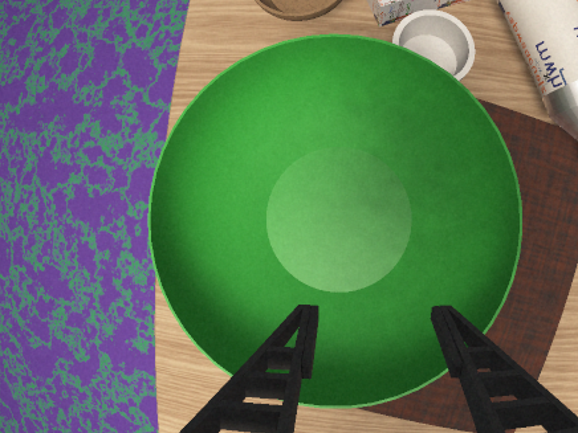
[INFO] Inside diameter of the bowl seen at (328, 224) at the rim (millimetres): 230
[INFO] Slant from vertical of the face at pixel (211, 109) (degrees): 9
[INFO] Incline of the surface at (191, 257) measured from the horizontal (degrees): 66
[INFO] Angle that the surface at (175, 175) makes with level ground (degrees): 81
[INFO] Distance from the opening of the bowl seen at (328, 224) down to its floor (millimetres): 91
